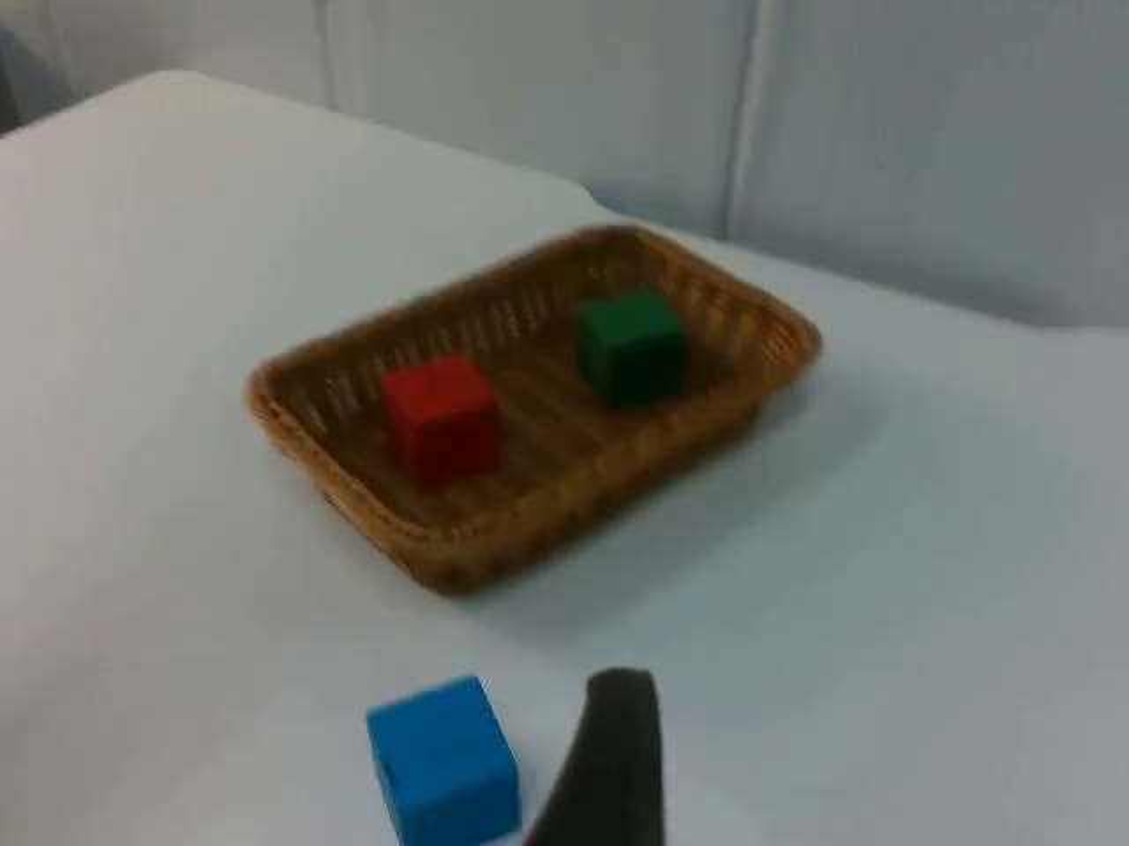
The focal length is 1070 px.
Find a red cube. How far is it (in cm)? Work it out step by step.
Position in the image: (445, 422)
Edges: (428, 364), (458, 478)
Span in pixels = √((458 - 428)² + (478 - 364)²) = 118 px
True span ≈ 6.5 cm
Depth = focal length · true span / span in pixels = 1070 · 6.5 / 118 = 58.9 cm
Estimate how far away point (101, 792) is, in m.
0.468
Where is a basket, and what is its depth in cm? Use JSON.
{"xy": [577, 480], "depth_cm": 52.2}
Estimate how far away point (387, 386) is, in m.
0.583
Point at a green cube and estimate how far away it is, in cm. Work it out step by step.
Position in the image: (632, 339)
Edges: (621, 297), (644, 402)
Span in pixels = √((644 - 621)² + (402 - 297)²) = 107 px
True span ≈ 6.5 cm
Depth = focal length · true span / span in pixels = 1070 · 6.5 / 107 = 65.0 cm
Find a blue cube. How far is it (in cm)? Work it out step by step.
Position in the image: (441, 749)
Edges: (382, 792), (509, 748)
Span in pixels = √((509 - 382)² + (792 - 748)²) = 134 px
True span ≈ 5.3 cm
Depth = focal length · true span / span in pixels = 1070 · 5.3 / 134 = 42.3 cm
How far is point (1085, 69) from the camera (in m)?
0.651
